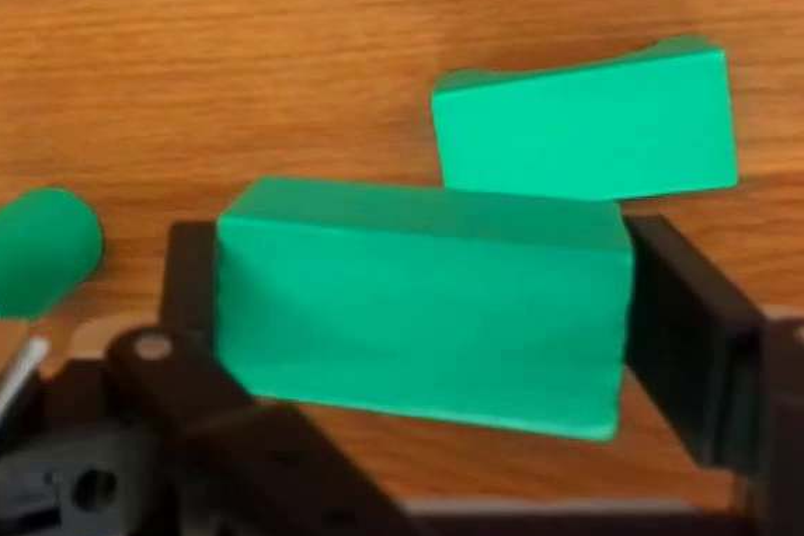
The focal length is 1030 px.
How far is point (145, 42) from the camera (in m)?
0.289
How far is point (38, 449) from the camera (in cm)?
11.1
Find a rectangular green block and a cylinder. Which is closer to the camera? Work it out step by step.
Rectangular green block: at (418, 300), depth ≈ 16.5 cm
Cylinder: at (7, 268), depth ≈ 24.9 cm
Comparison: 16.5 < 24.9
Answer: rectangular green block
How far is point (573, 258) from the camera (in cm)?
15.8
